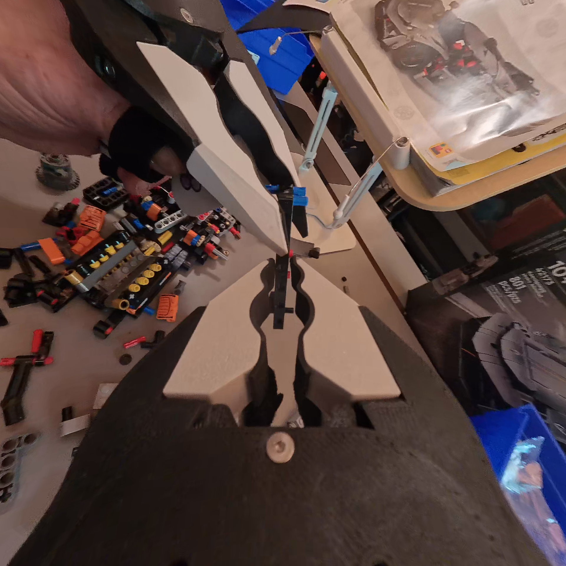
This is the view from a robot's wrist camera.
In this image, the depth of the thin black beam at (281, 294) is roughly 14.3 centimetres.
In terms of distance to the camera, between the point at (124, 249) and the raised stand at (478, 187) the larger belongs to the raised stand at (478, 187).
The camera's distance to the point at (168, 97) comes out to 9.3 centimetres.
